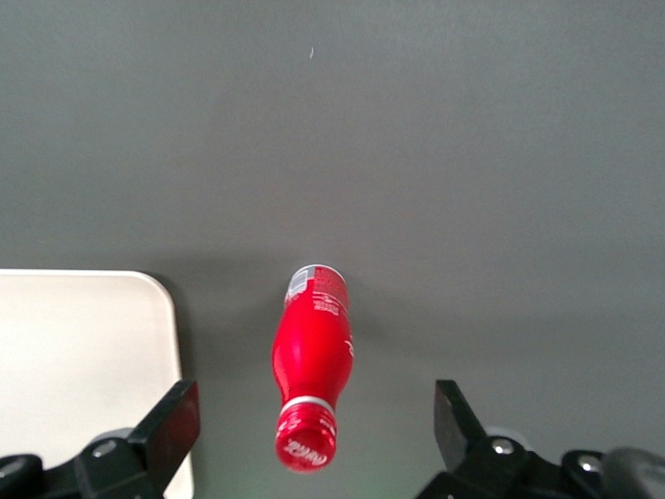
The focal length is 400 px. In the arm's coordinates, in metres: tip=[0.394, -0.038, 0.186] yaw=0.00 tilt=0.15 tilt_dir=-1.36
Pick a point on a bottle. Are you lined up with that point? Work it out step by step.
Bottle: pixel (313, 348)
Going straight down, the gripper lands at: (318, 250)
Offset right in the image: about -0.002 m
Offset up in the image: about -0.022 m
Image right, in the arm's axes = (cos(yaw), sin(yaw)) = (cos(0.00), sin(0.00)) = (1.000, 0.000)
Image up, in the arm's axes = (-sin(yaw), cos(yaw)) = (0.000, 1.000)
Move = offset right * image right + offset up * image up = -0.002 * (1.000, 0.000) + (-0.022) * (0.000, 1.000) = (-0.002, -0.022) m
Goal = tip + move = (0.394, -0.038) + (-0.002, -0.022) = (0.392, -0.060) m
Length of the move = sqrt((-0.002)^2 + (-0.022)^2) = 0.022 m
Lined up (within 0.02 m)? 0.022 >= 0.02, so no
